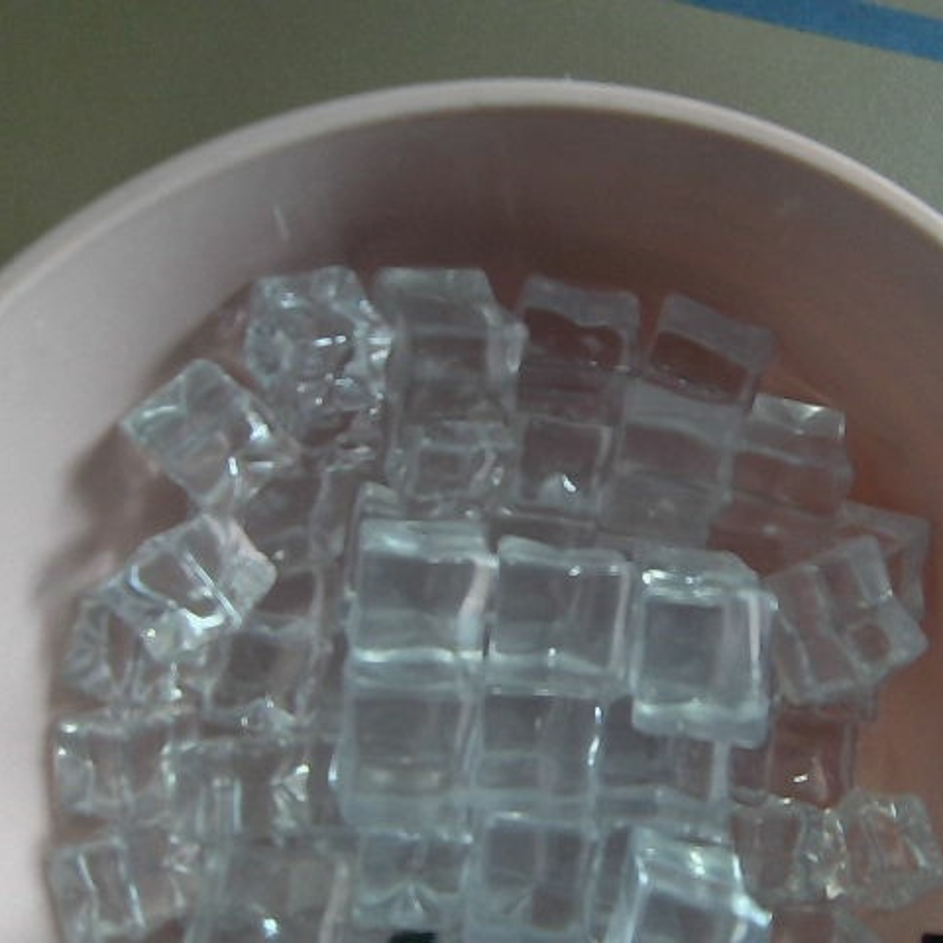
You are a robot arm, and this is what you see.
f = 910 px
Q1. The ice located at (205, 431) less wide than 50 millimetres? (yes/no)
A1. yes

